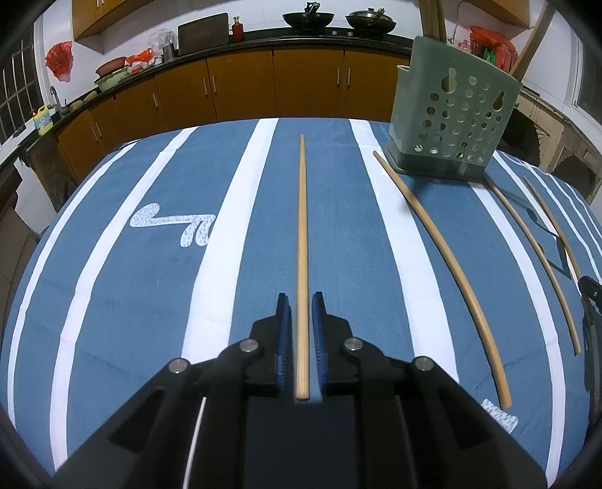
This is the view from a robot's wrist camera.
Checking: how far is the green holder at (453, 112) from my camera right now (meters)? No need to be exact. 0.15 meters.
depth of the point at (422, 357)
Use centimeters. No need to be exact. 7 centimeters.
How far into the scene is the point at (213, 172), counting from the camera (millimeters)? 216 millimeters.
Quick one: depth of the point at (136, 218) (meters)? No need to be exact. 0.18 meters.
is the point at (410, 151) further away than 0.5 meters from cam No.
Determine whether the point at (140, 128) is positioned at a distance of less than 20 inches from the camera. No.
